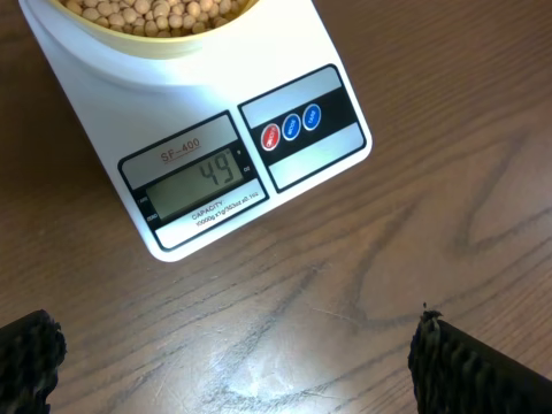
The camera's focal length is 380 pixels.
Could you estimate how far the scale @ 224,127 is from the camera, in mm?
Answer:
207
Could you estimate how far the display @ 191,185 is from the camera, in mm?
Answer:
204
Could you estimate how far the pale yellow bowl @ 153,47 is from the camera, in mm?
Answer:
164
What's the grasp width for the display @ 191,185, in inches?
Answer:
0.8
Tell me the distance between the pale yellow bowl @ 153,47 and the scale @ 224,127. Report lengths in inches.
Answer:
2.3
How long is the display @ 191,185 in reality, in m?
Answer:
0.050
